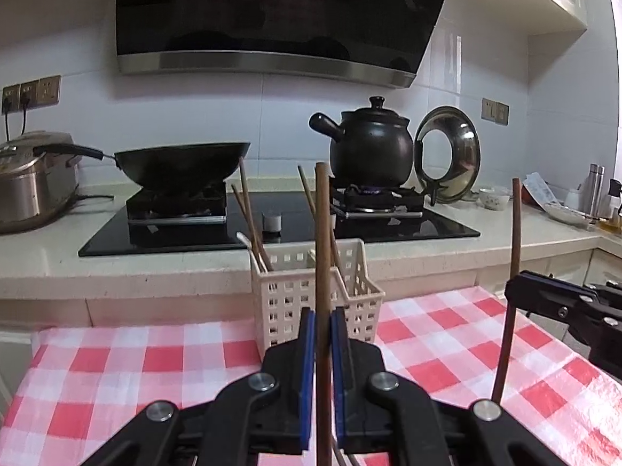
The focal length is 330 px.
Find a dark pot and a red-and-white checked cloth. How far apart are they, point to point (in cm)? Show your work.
Dark pot: at (373, 145), depth: about 72.0 cm
Red-and-white checked cloth: at (88, 380), depth: about 31.1 cm
Gap across the image: about 56.8 cm
Depth gap = 72.0 - 31.1 = 40.9 cm
Straight-line distance = sqrt(gap across the image^2 + depth gap^2) = sqrt(56.8^2 + 40.9^2) = 70.0 cm
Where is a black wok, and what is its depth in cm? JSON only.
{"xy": [163, 169], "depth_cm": 56.3}
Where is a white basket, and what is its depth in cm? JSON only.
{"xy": [287, 289], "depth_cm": 33.9}
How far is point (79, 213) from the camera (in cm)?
67.2
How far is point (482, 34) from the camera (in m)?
1.089
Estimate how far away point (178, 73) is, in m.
0.836
